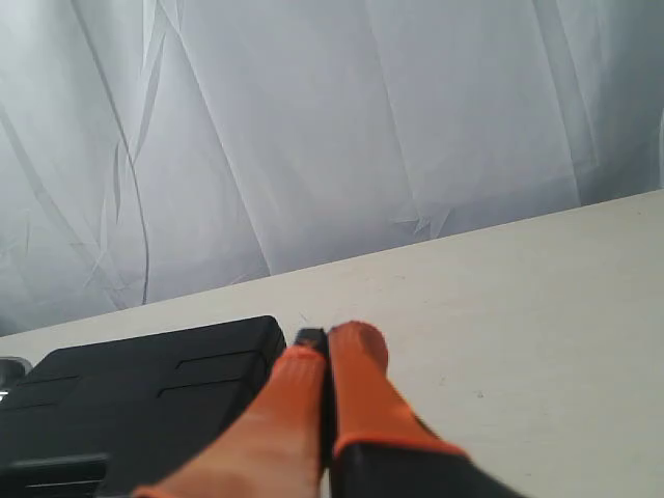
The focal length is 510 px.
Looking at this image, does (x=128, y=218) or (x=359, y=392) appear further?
(x=128, y=218)

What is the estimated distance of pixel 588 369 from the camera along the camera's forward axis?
0.411m

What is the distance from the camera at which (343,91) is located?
698 millimetres

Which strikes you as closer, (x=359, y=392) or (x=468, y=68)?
(x=359, y=392)

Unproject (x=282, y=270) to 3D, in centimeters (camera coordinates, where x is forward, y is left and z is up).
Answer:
(80.2, 7.5, -7.1)

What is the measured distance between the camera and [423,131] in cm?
70.8

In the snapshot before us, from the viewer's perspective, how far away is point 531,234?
639 mm

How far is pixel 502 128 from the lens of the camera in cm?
69.7

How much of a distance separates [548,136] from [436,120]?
0.152 m

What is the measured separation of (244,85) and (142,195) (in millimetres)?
236

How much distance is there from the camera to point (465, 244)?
26.07 inches

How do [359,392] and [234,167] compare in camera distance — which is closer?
[359,392]

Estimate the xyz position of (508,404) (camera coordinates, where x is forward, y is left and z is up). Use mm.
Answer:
(400, -138, -139)

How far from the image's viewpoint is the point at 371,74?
2.253 feet

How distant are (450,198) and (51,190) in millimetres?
606

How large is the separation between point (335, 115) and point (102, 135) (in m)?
0.346

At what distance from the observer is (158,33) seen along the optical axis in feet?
2.284

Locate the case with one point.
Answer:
(144, 393)
